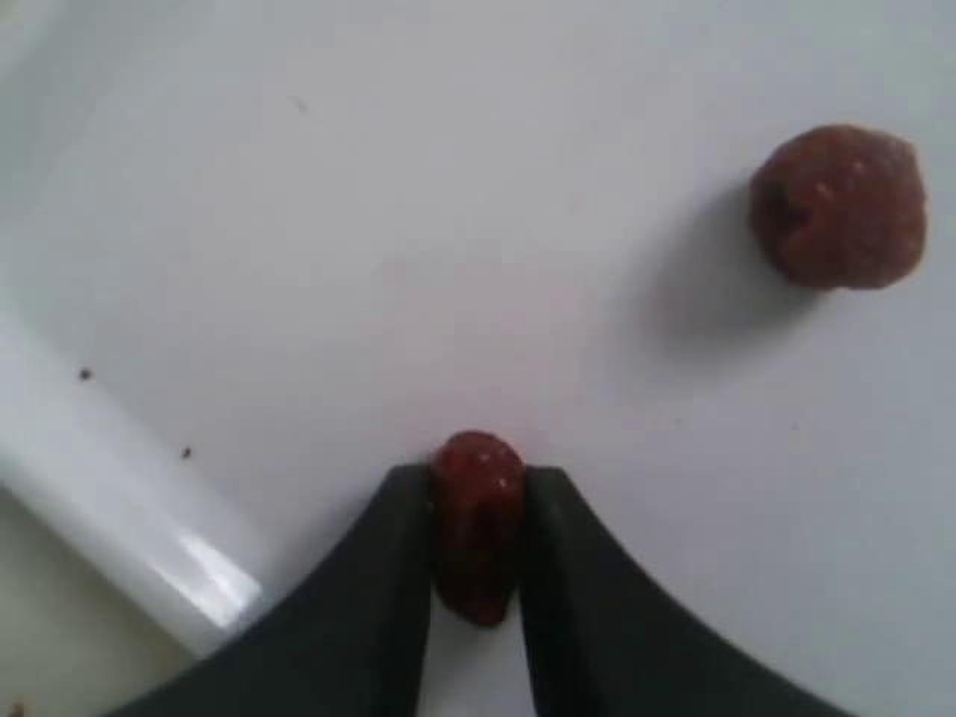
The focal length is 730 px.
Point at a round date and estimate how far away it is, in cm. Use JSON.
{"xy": [835, 206], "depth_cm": 10.3}
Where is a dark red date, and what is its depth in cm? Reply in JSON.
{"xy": [478, 522], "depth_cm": 10.7}
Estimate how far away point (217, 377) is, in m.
0.13
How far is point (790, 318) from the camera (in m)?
0.12
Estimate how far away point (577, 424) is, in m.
0.13
